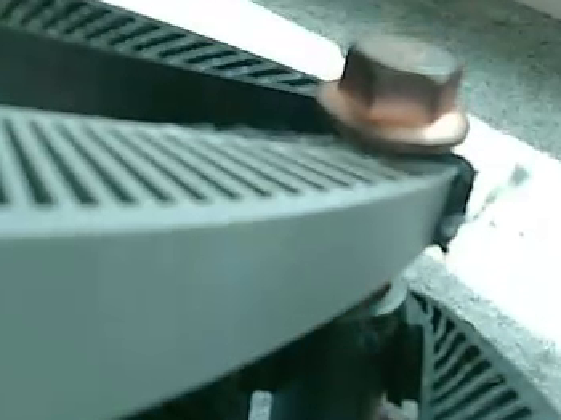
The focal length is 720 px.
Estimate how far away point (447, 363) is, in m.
0.105
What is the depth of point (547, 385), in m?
0.248
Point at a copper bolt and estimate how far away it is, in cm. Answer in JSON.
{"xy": [393, 96], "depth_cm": 9.6}
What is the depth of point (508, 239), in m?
0.306
